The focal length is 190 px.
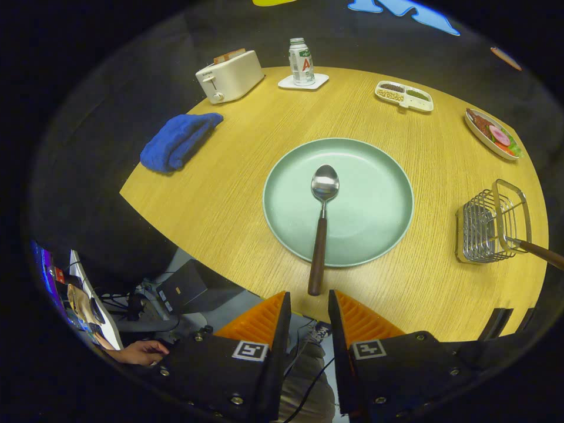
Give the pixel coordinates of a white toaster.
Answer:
(229,76)

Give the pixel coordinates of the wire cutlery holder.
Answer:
(490, 223)

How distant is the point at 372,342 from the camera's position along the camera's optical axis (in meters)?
0.060

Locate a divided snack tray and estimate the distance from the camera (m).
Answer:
(404, 96), 0.332 m

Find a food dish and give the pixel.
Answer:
[493, 134]

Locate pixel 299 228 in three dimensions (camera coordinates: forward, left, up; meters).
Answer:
(0.258, -0.023, -0.026)

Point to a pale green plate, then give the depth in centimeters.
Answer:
(378, 194), 25.3 centimeters

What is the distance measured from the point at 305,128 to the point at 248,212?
0.734 ft

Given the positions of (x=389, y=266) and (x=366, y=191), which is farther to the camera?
(x=366, y=191)

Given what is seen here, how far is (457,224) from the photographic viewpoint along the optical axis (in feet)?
0.660

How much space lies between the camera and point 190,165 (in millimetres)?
389

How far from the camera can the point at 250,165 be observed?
0.341 meters

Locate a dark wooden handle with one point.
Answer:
(543, 254)

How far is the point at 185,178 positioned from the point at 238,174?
5.31 inches

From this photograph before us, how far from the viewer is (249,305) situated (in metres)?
1.012

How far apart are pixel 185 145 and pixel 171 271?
4.119 ft

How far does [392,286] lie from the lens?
200 millimetres

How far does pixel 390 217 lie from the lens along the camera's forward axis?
0.232 metres

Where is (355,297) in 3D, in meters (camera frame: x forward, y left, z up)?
(0.209, -0.090, -0.126)

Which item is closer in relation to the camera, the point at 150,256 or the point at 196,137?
the point at 196,137

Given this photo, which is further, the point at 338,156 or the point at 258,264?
the point at 338,156

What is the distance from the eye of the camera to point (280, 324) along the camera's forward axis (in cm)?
9.5

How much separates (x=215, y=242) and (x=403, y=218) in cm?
27.9
